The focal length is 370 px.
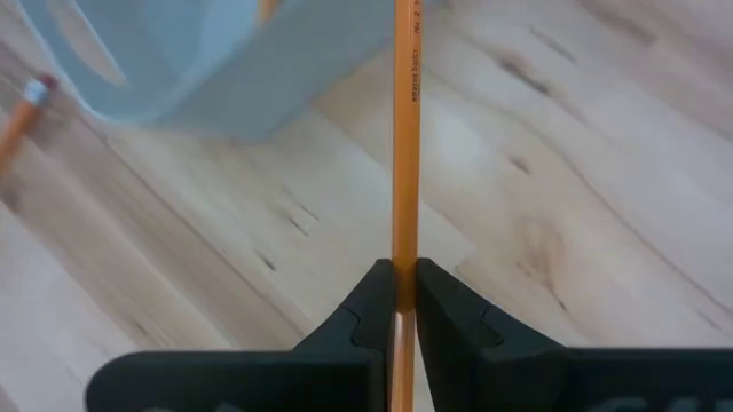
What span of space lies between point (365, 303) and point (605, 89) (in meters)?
0.173

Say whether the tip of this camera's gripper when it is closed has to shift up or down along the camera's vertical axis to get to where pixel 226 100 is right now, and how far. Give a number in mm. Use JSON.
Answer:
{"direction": "up", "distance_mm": 61}

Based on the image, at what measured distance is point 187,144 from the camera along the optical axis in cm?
21.7

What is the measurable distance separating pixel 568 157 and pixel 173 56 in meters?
0.226

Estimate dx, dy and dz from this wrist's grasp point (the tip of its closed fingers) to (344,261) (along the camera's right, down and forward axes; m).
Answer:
(-0.024, 0.010, 0.090)

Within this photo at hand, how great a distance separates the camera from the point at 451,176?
191 mm

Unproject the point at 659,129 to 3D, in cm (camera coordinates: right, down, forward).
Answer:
(13.8, -3.7, 17.5)

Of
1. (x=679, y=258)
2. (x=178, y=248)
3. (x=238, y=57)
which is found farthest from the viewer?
(x=178, y=248)

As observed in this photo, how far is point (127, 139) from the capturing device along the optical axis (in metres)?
0.224

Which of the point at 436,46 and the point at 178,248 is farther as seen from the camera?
the point at 178,248

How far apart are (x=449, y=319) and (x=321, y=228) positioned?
0.136 metres

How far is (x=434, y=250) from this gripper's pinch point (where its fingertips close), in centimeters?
8.6

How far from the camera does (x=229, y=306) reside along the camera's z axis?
8.26 inches

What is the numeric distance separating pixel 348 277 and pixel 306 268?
0.94 inches

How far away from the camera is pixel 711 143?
0.171 m

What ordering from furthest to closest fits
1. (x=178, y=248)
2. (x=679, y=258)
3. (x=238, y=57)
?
(x=178, y=248)
(x=679, y=258)
(x=238, y=57)

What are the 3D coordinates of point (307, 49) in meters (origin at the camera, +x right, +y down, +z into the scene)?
(-0.025, -0.066, 0.154)

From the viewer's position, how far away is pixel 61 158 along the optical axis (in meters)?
0.231

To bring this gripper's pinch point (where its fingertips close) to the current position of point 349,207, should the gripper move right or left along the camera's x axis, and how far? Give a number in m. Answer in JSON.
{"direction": "left", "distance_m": 0.021}

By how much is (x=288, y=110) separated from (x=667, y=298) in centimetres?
20.6

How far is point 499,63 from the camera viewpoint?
188mm

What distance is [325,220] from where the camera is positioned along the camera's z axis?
0.661ft

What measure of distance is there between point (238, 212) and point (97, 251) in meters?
0.096

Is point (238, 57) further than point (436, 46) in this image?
No

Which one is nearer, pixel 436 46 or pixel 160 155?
pixel 436 46

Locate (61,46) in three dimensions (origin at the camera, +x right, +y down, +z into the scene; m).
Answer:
(-0.122, -0.064, 0.147)

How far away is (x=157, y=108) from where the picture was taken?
0.422ft
